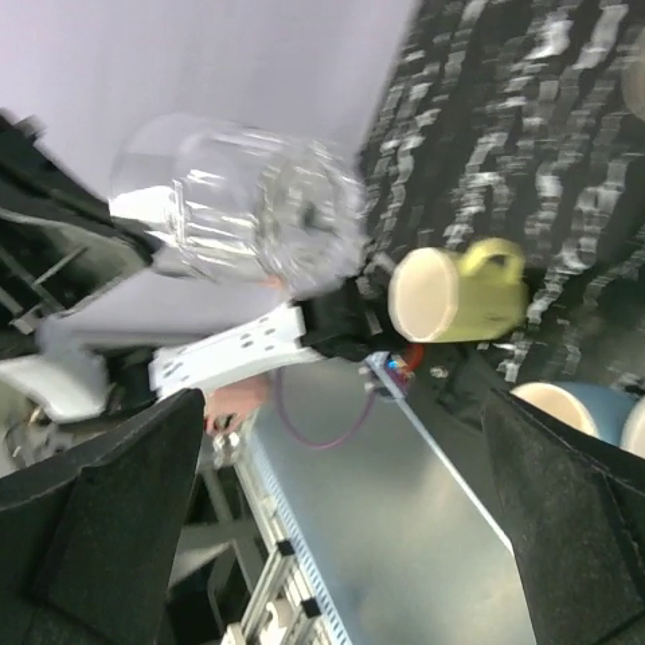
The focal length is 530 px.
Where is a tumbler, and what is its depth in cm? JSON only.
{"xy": [249, 202], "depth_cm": 21.6}
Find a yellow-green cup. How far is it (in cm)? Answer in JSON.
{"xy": [457, 293], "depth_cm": 43.7}
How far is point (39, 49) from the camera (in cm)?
57.7
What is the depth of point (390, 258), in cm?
68.9
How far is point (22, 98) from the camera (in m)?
0.598
